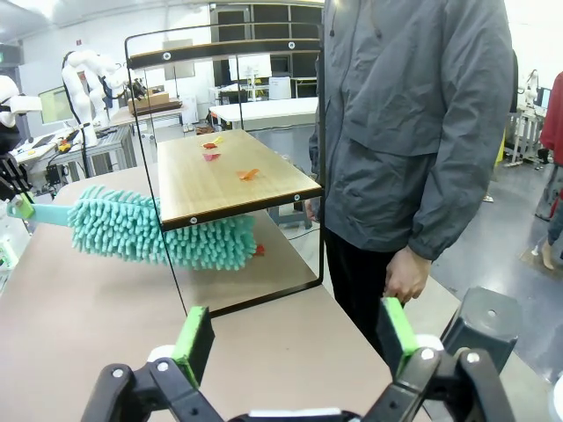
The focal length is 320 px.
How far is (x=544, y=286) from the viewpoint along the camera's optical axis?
4.499ft

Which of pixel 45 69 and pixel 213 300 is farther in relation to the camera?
pixel 45 69

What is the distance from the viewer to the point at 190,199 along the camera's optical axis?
38.5 centimetres

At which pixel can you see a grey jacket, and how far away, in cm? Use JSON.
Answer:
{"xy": [413, 132], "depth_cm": 47.6}

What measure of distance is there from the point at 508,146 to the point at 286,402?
443.5cm

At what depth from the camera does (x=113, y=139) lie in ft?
6.897

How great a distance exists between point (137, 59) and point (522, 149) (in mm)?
4509

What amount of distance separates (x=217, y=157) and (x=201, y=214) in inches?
8.04

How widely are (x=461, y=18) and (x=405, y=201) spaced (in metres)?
0.330

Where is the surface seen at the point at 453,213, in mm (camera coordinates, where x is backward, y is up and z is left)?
(-425, 8, -255)

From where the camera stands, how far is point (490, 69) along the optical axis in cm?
33.3

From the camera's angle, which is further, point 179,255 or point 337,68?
point 337,68

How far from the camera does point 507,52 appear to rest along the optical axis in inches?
12.66

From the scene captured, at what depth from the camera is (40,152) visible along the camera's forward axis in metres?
1.862

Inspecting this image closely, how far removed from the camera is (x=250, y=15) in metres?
5.911

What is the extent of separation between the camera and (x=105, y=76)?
6.297ft

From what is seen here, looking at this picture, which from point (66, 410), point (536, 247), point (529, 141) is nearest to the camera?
point (66, 410)

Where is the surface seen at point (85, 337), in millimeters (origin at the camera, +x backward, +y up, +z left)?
(-381, -175, 290)
